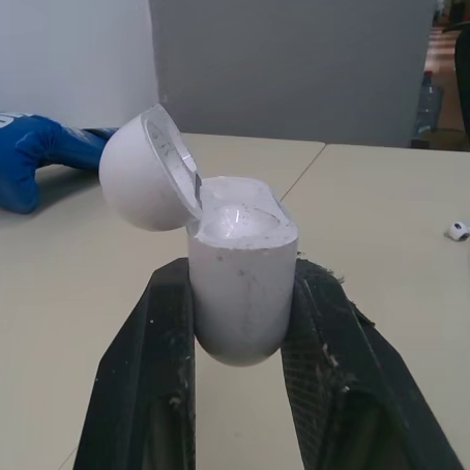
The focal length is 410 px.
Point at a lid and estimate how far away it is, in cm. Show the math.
Position in the image: (147, 171)
Edge pixels: (123, 127), (173, 228)
Span in pixels = sqrt((173 - 123)^2 + (228 - 127)^2) = 113 px
Real span: about 2.0 cm
Distance from the camera = focal length * real span / span in pixels = 410 * 2.0 / 113 = 7.3 cm
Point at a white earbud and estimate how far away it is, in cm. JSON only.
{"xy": [458, 231], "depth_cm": 36.9}
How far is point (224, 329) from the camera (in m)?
0.075
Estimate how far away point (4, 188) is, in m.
0.486
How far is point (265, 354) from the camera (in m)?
0.078
